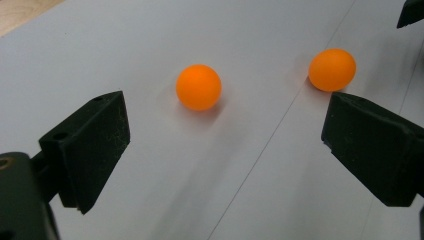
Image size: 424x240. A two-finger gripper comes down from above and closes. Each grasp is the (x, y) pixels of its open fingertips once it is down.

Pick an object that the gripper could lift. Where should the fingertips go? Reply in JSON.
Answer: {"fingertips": [[164, 97], [231, 98]]}

